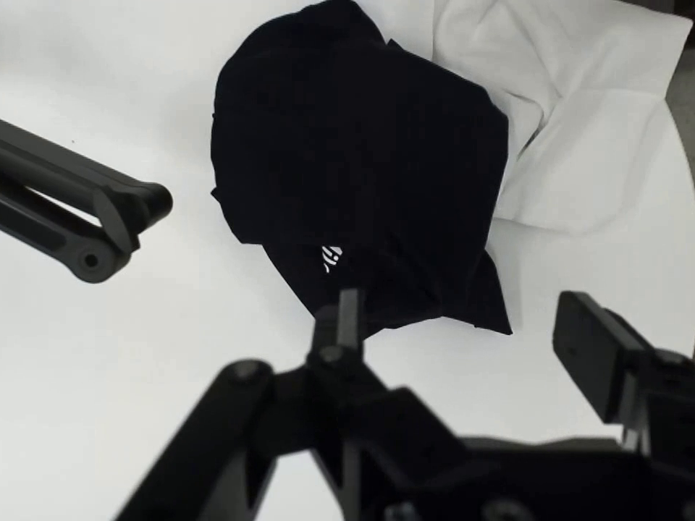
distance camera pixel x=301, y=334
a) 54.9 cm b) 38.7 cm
a
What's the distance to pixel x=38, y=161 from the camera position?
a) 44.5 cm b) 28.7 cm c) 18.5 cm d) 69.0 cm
b
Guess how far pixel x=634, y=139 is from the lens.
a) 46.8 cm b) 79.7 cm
a
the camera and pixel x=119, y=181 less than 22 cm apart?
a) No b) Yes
a
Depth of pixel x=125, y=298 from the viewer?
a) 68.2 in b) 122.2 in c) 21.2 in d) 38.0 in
c
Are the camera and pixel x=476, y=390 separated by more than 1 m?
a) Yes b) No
b
